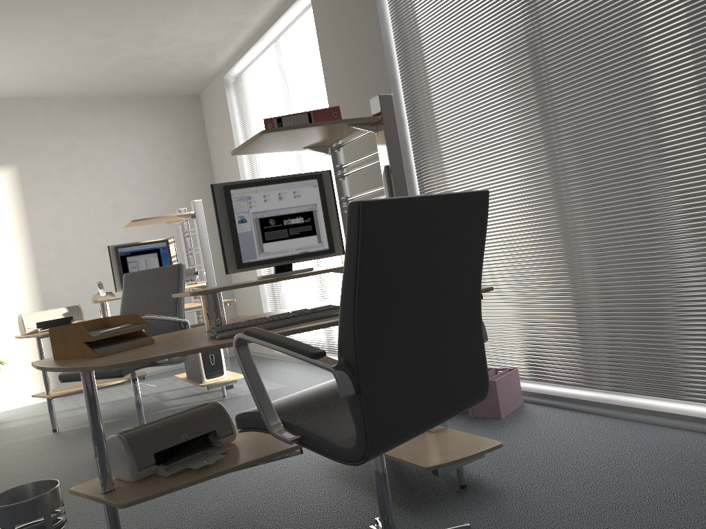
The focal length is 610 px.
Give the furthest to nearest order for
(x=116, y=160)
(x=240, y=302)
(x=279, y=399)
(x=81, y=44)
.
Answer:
(x=240, y=302)
(x=116, y=160)
(x=81, y=44)
(x=279, y=399)

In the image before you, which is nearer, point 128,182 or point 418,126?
point 418,126

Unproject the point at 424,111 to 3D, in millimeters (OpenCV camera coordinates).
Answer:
(436, -937, 3733)

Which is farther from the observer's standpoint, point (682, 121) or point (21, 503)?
point (682, 121)

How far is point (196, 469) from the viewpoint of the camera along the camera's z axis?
2132mm

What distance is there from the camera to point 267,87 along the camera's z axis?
5.59 metres

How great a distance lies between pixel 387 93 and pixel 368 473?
2388 mm

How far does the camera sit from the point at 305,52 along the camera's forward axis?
16.1 feet

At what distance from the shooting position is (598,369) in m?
2.92

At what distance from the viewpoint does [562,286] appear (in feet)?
9.95

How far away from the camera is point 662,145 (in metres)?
2.49

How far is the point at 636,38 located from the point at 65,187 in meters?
5.50

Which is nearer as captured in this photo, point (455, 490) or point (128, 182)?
point (455, 490)

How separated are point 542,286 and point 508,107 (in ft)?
3.10

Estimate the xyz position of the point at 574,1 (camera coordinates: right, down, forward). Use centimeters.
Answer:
(99, -118, 273)

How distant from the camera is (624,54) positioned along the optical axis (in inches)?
101

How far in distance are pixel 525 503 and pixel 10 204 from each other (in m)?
5.67

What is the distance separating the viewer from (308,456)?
295cm

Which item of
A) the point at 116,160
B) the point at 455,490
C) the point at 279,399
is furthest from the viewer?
the point at 116,160

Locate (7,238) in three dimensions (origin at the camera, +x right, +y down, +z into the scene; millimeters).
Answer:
(-3333, -250, 5905)

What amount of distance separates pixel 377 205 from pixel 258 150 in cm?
156

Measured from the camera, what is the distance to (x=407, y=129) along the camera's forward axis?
3.92 m

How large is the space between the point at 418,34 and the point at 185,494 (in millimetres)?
2827
